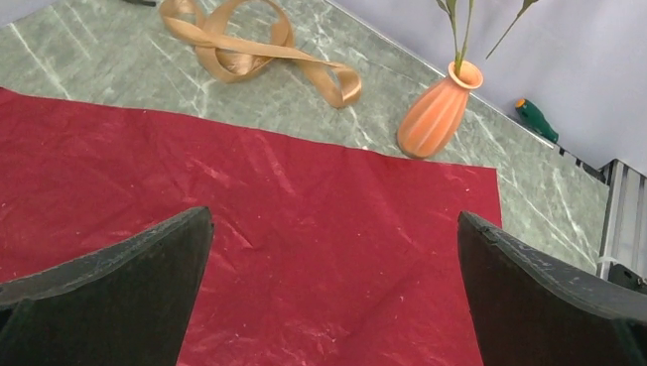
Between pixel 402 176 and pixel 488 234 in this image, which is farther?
pixel 402 176

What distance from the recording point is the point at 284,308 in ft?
1.272

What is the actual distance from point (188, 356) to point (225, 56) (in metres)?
0.324

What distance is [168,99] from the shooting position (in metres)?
0.471

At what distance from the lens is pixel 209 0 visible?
0.567m

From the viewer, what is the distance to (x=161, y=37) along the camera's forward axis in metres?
0.513

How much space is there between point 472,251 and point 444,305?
1.051ft

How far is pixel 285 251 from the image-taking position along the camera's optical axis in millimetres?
416

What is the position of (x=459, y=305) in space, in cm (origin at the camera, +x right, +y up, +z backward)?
(13.8, -12.4, -42.7)

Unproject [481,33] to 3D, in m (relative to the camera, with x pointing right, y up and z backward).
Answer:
(0.229, 0.217, -0.598)

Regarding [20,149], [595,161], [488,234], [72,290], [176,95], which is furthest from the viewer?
[595,161]

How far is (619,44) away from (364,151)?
1.181 ft

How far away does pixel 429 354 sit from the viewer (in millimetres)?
394

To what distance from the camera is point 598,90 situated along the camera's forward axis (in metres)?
0.565

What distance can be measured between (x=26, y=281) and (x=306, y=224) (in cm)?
34.9

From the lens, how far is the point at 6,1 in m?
0.454

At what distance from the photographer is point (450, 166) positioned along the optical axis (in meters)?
0.504

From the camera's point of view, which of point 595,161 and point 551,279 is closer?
point 551,279

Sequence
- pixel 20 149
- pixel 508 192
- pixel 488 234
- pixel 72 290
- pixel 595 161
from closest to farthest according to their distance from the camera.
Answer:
pixel 72 290, pixel 488 234, pixel 20 149, pixel 508 192, pixel 595 161

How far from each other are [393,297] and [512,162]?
0.273m

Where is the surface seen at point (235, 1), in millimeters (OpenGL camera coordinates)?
(-112, 233, -547)

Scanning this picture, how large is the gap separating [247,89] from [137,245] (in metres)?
0.420

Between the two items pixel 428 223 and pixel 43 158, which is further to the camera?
pixel 428 223
